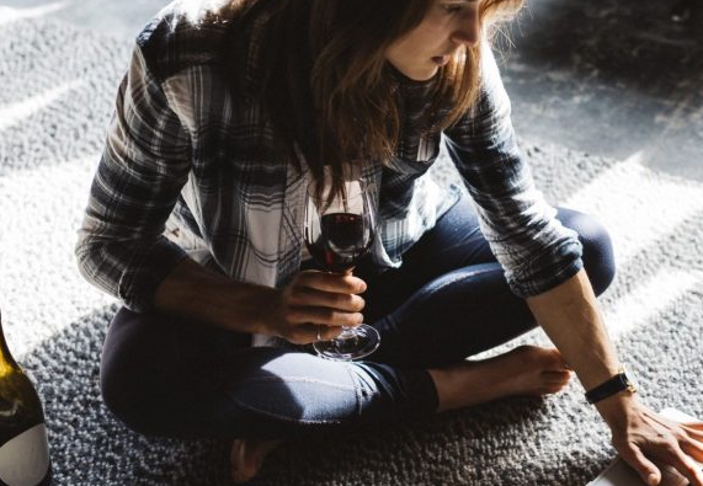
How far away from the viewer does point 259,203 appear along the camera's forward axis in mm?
1289

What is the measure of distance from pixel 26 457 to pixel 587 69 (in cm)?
138

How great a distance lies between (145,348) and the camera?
4.21 feet

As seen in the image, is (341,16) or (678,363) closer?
(341,16)

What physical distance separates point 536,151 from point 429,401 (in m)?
0.69

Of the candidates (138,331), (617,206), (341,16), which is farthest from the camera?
(617,206)

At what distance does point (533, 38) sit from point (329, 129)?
4.27 ft

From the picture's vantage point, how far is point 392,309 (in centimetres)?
151

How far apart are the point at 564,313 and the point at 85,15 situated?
146cm

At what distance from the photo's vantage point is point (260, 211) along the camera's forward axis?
1.30 m

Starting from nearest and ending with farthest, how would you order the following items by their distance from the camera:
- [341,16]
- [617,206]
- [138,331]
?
1. [341,16]
2. [138,331]
3. [617,206]

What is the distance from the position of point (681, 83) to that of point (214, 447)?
1253mm

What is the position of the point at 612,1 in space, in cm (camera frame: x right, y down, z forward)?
(56, -52, 254)

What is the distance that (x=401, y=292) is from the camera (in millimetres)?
1516

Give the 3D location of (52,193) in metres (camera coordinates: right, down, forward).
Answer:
(-0.48, -0.08, 1.91)

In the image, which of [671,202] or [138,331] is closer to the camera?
[138,331]

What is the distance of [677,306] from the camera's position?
66.3 inches

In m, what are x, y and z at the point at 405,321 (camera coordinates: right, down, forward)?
(0.07, 0.10, 1.46)

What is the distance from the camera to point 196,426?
4.32 feet

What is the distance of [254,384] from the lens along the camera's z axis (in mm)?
1331

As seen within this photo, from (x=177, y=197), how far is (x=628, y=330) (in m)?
0.69

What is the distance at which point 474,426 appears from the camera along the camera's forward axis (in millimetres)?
1491
